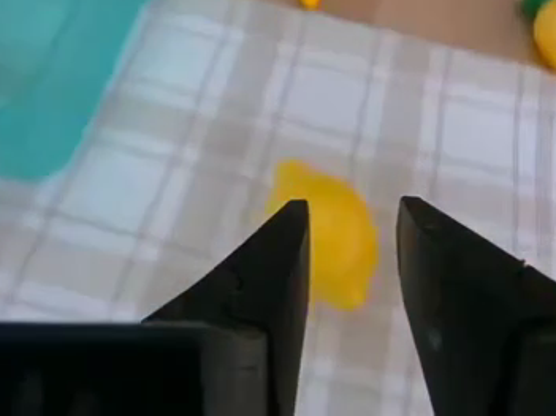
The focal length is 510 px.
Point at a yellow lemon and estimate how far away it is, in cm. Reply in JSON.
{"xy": [331, 231], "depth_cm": 18.5}
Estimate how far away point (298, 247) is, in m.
0.083
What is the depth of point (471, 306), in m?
0.065
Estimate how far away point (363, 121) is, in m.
0.253
